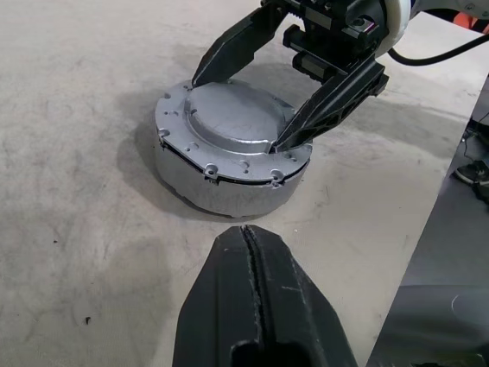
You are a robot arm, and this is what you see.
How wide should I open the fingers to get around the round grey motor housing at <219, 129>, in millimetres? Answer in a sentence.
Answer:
In reality, the round grey motor housing at <219, 129> is 86 millimetres wide.
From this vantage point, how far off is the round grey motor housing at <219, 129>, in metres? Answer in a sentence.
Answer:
The range from the camera to the round grey motor housing at <219, 129> is 0.183 metres.
